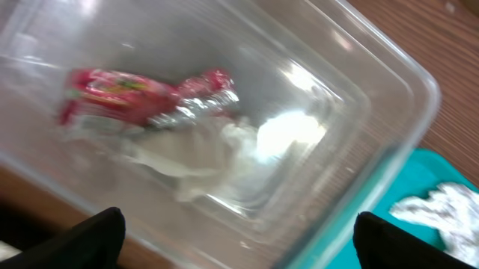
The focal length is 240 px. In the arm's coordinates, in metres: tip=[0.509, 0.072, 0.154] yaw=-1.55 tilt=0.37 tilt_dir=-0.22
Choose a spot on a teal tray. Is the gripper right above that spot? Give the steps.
Teal tray: pixel (428, 171)
Spot straight below the gripper: (226, 158)
Offset right in the picture ≈ 0.222 m
Offset up in the picture ≈ -0.021 m
Picture right, in the arm's axes = (cos(yaw), sin(yaw)) = (cos(-1.55), sin(-1.55)) = (0.021, -1.000)
Picture up, in the arm's axes = (-sin(yaw), cos(yaw)) = (1.000, 0.021)
Move = offset right * picture right + offset up * picture up = 0.222 * (0.021, -1.000) + (-0.021) * (1.000, 0.021) = (-0.016, -0.222) m
Target = tip + move = (0.509, 0.072) + (-0.016, -0.222) = (0.493, -0.150) m
Distance to move = sqrt((-0.016)^2 + (-0.222)^2) = 0.223 m
Lined up (within 0.02 m)? 0.223 >= 0.02, so no
